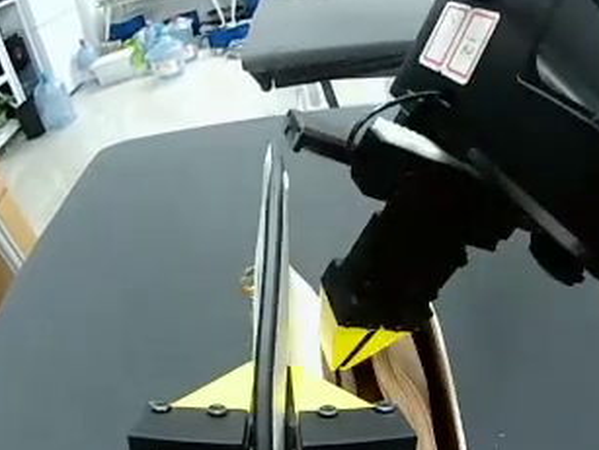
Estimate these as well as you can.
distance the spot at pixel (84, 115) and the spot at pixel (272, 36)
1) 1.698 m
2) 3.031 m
2
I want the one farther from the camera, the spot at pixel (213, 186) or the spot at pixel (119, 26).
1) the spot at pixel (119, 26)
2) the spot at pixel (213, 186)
1
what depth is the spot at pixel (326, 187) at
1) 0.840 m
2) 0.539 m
2
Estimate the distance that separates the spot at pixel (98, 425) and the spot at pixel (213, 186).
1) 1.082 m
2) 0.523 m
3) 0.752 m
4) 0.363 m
4
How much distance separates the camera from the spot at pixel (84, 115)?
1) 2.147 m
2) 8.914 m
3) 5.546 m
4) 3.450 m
4
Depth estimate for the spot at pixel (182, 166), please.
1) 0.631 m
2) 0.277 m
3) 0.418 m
1
